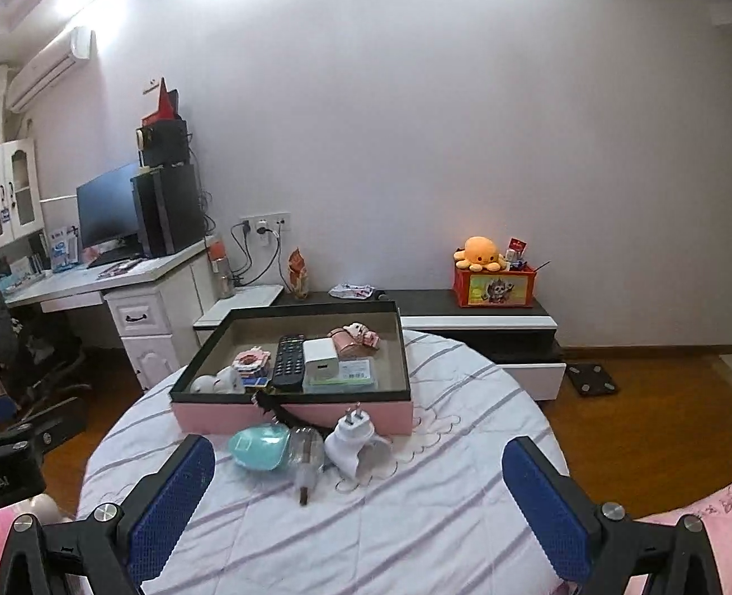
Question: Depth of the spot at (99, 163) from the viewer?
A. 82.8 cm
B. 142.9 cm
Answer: B

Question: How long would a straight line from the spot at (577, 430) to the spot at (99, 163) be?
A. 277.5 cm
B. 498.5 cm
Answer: A

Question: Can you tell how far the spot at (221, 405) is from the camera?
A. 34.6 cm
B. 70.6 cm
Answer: A

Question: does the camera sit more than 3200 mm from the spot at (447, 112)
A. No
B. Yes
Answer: A

